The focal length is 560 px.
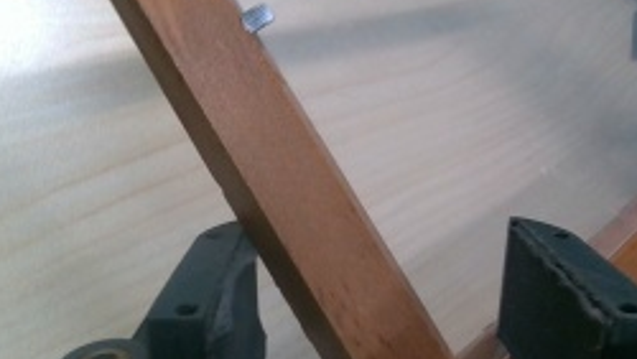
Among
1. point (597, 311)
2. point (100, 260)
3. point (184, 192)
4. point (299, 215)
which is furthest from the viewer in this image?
point (184, 192)

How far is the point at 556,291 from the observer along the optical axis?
0.255 ft

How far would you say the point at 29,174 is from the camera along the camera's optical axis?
15.6 centimetres

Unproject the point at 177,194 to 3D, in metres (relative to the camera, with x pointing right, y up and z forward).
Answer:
(-0.043, -0.005, 0.169)

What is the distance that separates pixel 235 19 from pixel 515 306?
6.9cm

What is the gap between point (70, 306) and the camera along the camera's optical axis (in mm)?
134

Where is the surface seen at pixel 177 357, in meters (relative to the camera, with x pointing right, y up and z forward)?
(-0.018, -0.022, 0.068)

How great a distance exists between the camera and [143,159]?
17.4 centimetres

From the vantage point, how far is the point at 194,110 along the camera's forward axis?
89 mm

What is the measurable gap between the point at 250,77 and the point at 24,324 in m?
0.083

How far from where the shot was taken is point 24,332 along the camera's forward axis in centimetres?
12.6

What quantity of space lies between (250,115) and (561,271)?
0.054 metres

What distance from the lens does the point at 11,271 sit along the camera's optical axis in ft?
0.444

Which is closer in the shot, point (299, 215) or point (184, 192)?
point (299, 215)

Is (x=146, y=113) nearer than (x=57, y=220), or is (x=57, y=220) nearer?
(x=57, y=220)

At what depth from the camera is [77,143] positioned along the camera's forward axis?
0.555ft

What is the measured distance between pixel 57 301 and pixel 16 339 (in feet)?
0.042

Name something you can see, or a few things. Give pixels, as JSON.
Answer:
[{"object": "pane", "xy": [500, 87]}]
